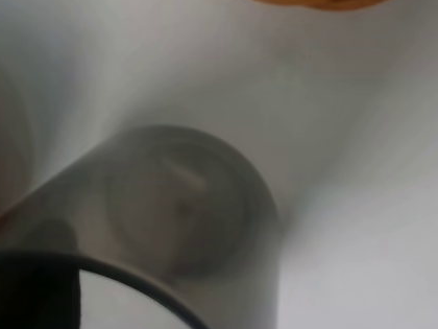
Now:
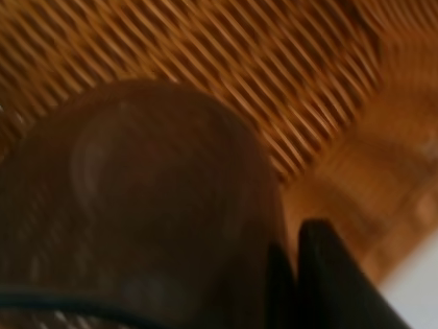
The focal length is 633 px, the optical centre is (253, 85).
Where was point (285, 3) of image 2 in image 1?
out of view
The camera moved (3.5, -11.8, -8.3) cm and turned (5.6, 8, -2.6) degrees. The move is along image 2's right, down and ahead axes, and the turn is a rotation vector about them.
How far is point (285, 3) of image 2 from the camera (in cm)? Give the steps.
Same point in image 1: out of view, so can't triangulate
Depth ≈ 23.5 cm
